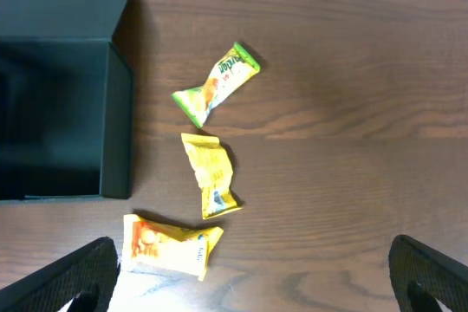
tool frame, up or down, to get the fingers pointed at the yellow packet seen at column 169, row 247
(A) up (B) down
(B)

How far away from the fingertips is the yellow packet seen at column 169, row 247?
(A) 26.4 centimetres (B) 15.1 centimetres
(A)

